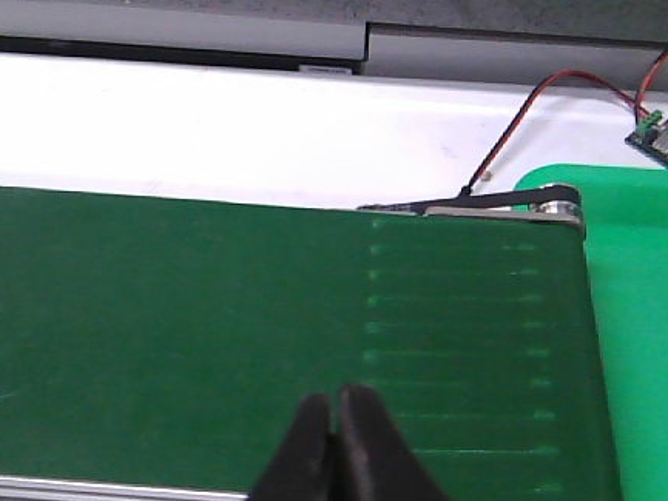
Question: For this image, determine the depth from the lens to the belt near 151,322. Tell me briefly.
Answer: Estimated at 34.0 centimetres.

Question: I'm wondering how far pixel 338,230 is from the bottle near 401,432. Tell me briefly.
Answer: I don't see a bottle.

